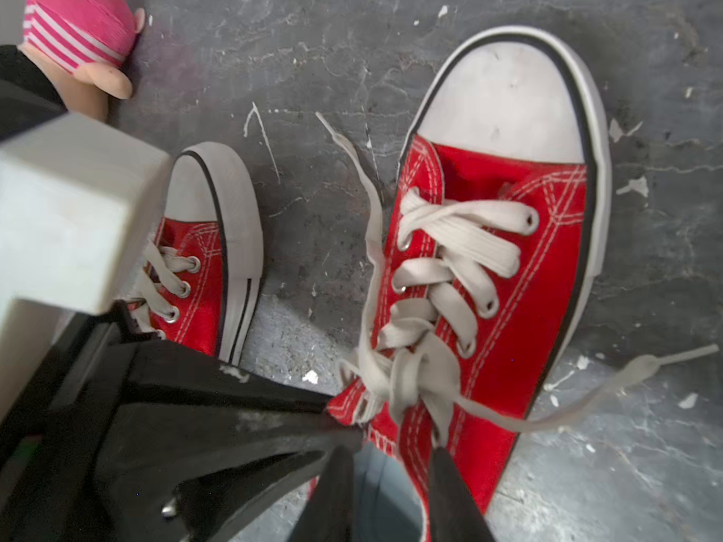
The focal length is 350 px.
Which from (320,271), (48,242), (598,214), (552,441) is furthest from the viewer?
(320,271)

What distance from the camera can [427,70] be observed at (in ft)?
0.637

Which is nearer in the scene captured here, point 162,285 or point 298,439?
point 298,439

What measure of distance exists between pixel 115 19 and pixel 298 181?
10.94 inches

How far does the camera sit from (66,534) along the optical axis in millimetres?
96

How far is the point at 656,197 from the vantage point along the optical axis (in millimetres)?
133

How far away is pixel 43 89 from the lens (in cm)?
35.4

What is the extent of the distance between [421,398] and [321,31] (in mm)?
234

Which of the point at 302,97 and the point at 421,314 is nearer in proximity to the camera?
the point at 421,314

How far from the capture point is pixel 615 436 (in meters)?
0.139

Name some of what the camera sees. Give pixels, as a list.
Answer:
- laces [455, 251]

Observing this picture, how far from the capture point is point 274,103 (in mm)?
265

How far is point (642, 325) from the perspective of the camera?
134 mm

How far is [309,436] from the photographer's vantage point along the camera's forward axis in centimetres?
12.8

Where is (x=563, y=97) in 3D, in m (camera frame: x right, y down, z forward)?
(0.082, -0.066, 0.135)

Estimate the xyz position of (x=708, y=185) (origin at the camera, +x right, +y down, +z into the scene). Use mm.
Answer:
(135, -31, 123)

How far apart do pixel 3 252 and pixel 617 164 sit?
19.1cm

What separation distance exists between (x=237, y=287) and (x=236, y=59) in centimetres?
17.8
